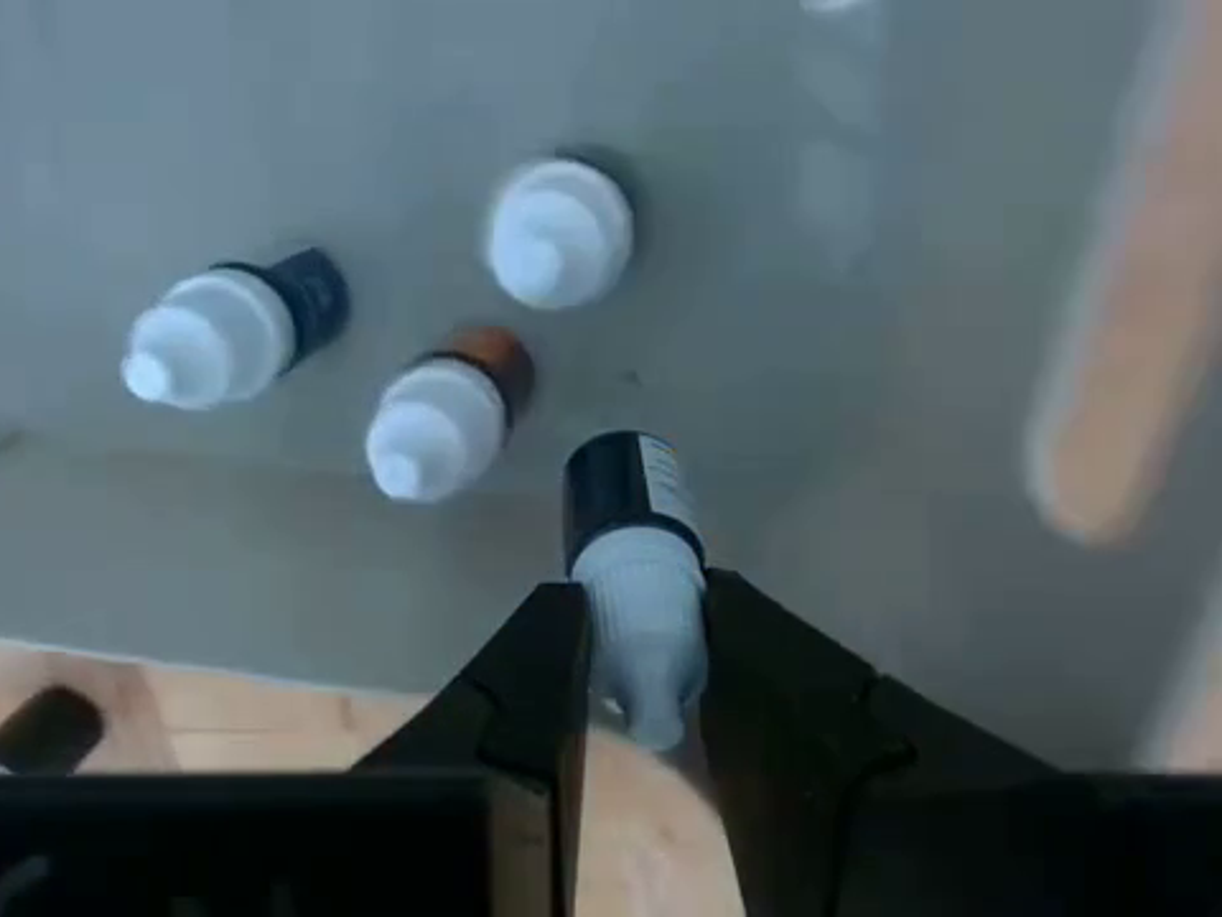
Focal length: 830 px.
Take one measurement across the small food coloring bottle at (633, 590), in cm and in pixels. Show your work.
Real size ≈ 1.4 cm
Opposite edges: (587, 592), (704, 589)
Size in the image = √((704 - 587)² + (592 - 589)²) = 117 px
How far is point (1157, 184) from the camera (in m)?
0.125
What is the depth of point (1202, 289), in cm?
13.1
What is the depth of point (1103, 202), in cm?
12.7
